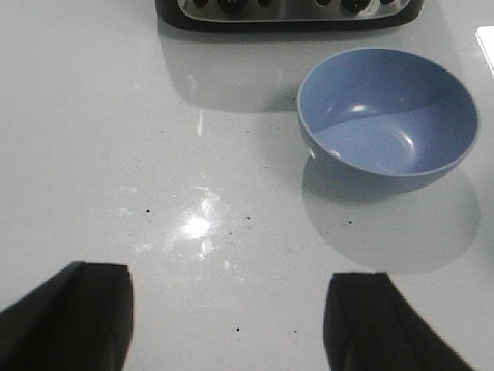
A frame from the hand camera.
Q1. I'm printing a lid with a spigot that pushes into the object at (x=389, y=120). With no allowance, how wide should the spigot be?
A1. 130 mm

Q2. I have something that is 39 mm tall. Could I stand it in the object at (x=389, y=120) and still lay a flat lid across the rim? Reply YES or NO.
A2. YES

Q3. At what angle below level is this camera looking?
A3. 54°

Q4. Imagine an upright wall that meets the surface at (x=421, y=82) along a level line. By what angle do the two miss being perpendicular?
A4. 67°

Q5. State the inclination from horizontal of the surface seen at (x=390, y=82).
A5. 66°

